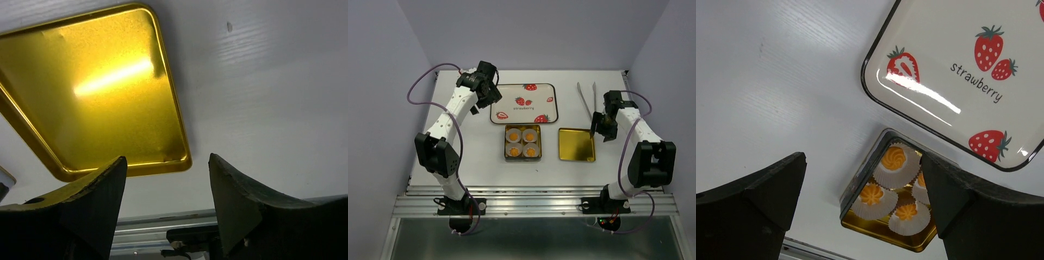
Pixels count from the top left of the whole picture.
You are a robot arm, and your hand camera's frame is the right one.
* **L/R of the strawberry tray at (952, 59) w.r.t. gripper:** Right.
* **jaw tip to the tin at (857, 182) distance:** 8.0 inches.
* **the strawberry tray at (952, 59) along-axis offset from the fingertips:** 8.2 inches.
